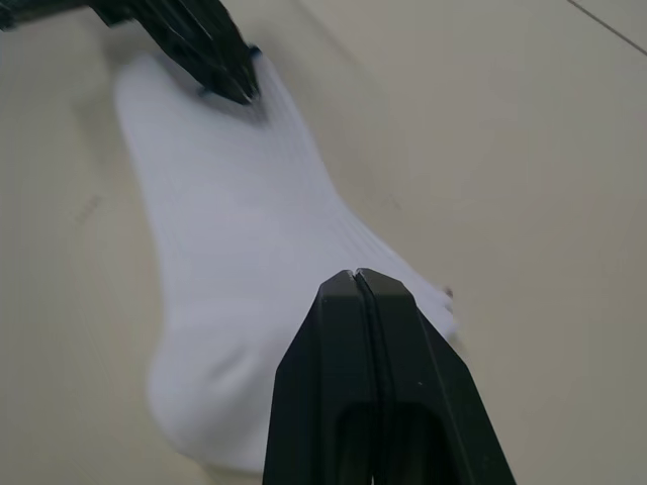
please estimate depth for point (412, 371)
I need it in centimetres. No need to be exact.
The depth is 6 centimetres.
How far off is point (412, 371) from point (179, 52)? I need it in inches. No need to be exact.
~7 inches
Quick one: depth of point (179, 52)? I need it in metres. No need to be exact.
The depth is 0.17 metres.
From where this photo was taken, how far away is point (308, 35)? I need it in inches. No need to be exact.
Close to 9 inches.
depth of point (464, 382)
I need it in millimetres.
Maybe 63 millimetres.
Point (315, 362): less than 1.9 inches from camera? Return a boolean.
False
